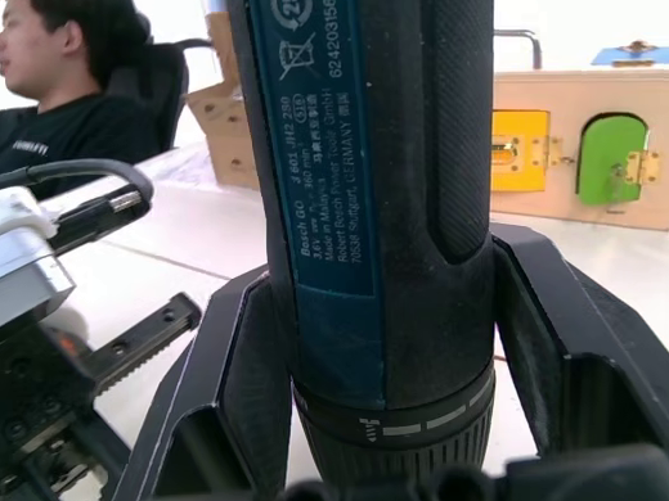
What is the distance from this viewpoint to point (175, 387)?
0.220 ft

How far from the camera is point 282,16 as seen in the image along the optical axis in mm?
60

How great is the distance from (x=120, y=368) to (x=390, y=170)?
14.3 centimetres

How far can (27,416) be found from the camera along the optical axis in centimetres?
14.2

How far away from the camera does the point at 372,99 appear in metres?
0.060

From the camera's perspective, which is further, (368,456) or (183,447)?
(368,456)

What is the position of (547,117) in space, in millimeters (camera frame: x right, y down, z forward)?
(172, -107, 401)

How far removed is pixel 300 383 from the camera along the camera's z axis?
8.7 centimetres

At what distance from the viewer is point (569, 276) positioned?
0.072m

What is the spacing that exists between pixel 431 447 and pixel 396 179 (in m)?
0.049

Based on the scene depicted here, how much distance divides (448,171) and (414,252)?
12 millimetres

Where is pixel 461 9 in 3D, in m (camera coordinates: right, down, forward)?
(0.015, -0.029, 0.060)

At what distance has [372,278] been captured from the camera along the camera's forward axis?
2.74 inches

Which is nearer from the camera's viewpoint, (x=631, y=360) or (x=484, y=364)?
(x=631, y=360)

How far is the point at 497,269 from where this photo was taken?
84mm

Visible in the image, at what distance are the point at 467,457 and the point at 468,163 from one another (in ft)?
0.182

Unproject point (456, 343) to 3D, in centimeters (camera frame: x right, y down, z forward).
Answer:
(1.9, 1.4, 7.8)

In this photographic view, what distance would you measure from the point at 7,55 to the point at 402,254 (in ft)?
3.925

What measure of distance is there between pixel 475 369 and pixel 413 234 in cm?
3.0

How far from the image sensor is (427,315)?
0.240 ft
